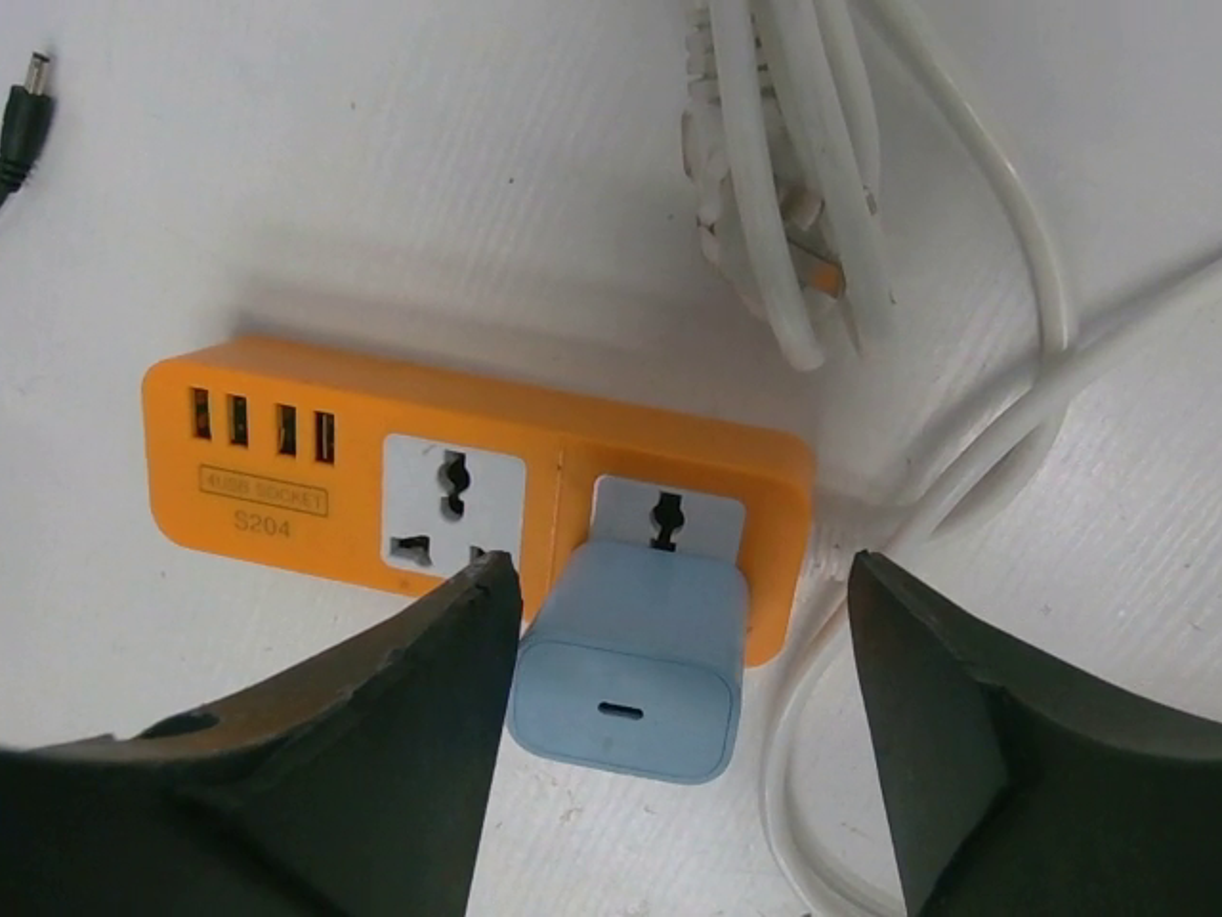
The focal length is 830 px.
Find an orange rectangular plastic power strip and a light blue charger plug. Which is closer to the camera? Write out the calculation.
Orange rectangular plastic power strip: at (273, 411), depth: about 18.6 cm
Light blue charger plug: at (629, 677), depth: about 14.5 cm
Comparison: 14.5 < 18.6
Closer to the camera: light blue charger plug
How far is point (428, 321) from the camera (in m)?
0.207
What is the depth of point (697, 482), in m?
0.178
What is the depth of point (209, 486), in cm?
19.4
